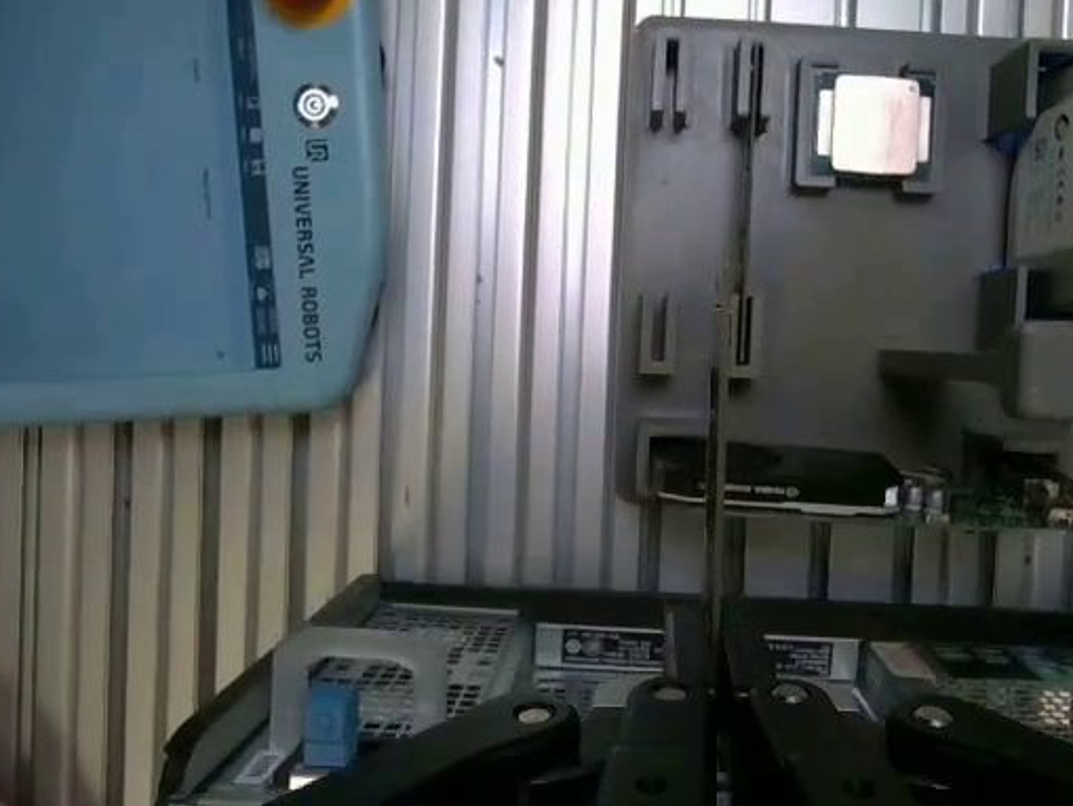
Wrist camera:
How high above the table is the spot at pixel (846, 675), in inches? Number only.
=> 0.8
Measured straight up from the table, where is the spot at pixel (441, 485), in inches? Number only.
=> 0.0
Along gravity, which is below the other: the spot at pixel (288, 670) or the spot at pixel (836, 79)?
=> spot at pixel (836, 79)
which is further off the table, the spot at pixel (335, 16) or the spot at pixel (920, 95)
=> spot at pixel (335, 16)
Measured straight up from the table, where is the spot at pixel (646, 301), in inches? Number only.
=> 0.9
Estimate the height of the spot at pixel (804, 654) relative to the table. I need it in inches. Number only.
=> 0.7
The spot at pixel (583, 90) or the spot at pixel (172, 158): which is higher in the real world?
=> spot at pixel (172, 158)
